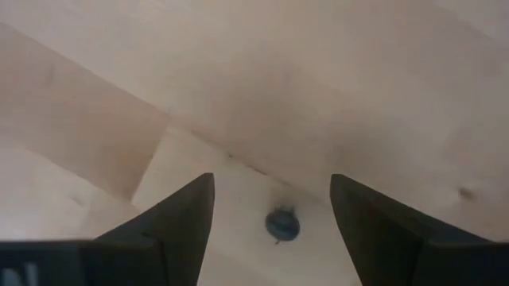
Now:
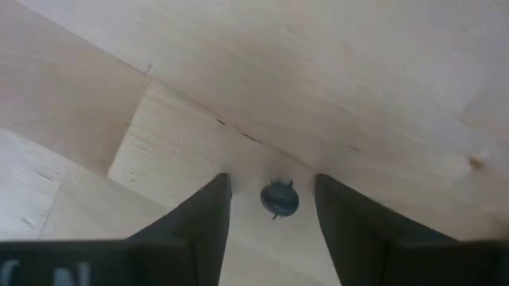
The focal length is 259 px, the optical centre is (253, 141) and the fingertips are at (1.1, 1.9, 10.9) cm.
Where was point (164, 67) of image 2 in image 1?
[182, 110]
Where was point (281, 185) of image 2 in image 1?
[283, 212]
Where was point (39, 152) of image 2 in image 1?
[73, 179]
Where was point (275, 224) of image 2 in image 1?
[277, 248]
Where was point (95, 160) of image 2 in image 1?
[120, 188]
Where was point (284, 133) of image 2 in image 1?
[286, 167]
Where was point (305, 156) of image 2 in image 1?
[307, 186]
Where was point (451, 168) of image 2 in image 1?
[442, 197]
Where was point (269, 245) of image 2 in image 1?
[272, 268]
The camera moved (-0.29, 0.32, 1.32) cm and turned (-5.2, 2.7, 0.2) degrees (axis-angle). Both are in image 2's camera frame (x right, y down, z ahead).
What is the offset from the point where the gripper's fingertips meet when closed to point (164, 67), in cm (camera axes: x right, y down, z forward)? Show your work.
Same point in image 1: (182, 110)
Lens distortion: small
Corrected for the turn = (182, 110) rotated by (5.2, -2.7, -0.2) degrees = (167, 85)
Parallax in y = 85 - 67 = 18 px
Pixels from centre = 85 - 141 = -56 px
Depth = (focal length · move down - pixels from centre · move ahead) / parallax = (259 · 0.32 - (-56) · 1.32) / 18 = (82.88 - (-73.92)) / 18 = 156.8 / 18 = 8.7 cm
Right of the camera = (x - centre x) · depth / focal length = (164 - 253) · 8.7 / 259 = -3.0 cm
Down from the camera = (y - centre y) · depth / focal length = (67 - 141) · 8.7 / 259 = -2.5 cm
Offset = (right, down, depth) - fingertips = (-3.0, -2.5, 8.7) - (1.1, 1.9, 10.9) = (-4.1, -4.4, -2.2) cm
Would the fingertips close on that exact spot? no
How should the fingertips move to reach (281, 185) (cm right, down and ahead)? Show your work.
Same point in image 1: (283, 212)
Lens distortion: small, but the shift is too small to rely on once the turn is undone
Depth by eye ≈ 10.0 cm
Right of the camera = (x - centre x) · depth / focal length = (281 - 253) · 10.0 / 259 = 1.1 cm
Down from the camera = (y - centre y) · depth / focal length = (185 - 141) · 10.0 / 259 = 1.7 cm
Offset = (right, down, depth) - fingertips = (1.1, 1.7, 10.0) - (1.1, 1.9, 10.9) = (0.0, -0.2, -0.9) cm
Would the fingertips close on that exact spot? yes
